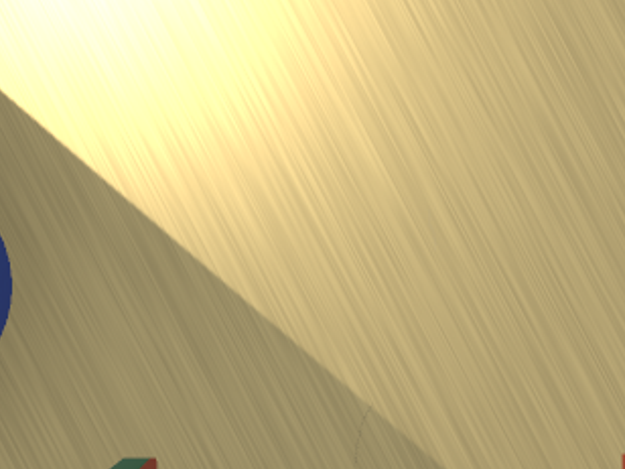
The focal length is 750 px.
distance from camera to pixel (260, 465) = 0.229 m.
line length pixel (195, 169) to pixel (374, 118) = 0.055 m.
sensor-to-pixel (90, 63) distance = 0.235 m.
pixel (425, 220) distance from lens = 0.218 m.
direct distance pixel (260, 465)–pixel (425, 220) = 0.088 m.
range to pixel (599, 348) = 0.210 m.
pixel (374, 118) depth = 0.220 m.
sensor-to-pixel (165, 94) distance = 0.231 m.
